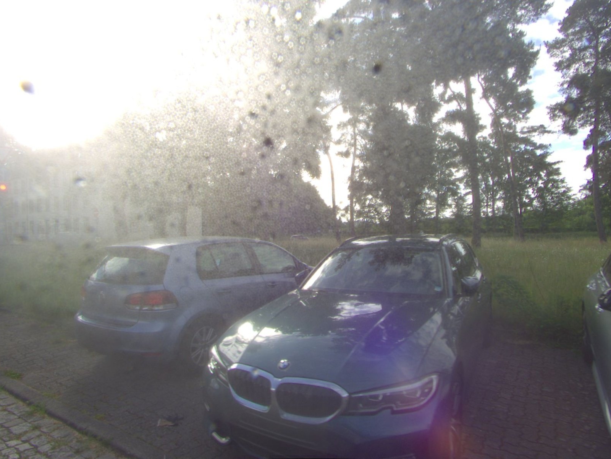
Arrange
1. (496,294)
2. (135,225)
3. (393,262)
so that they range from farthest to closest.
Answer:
1. (135,225)
2. (496,294)
3. (393,262)

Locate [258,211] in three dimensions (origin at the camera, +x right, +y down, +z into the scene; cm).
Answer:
(-328, -121, 2651)

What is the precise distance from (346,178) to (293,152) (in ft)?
152

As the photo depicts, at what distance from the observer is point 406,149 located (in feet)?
27.2

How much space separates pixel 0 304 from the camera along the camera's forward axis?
24.8ft

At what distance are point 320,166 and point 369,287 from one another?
19.3m

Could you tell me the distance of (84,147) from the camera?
65.4ft

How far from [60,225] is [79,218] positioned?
19.5 ft

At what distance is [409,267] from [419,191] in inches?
236

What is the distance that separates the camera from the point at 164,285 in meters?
3.85

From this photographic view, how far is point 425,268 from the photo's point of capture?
4.24 metres

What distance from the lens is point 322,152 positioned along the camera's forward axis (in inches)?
314

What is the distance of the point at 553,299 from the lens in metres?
5.25

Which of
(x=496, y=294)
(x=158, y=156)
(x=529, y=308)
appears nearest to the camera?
(x=529, y=308)

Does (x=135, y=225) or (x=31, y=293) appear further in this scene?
(x=135, y=225)

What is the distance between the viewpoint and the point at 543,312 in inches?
205

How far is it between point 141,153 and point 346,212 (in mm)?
30483

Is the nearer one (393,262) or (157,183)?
(393,262)

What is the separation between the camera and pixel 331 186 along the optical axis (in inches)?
1518

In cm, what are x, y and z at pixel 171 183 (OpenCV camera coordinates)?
(-1154, -384, 3263)

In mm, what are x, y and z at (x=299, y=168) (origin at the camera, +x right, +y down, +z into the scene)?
(-351, -3448, 22061)

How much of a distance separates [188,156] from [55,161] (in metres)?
7.05

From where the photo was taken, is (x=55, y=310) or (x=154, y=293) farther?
(x=55, y=310)
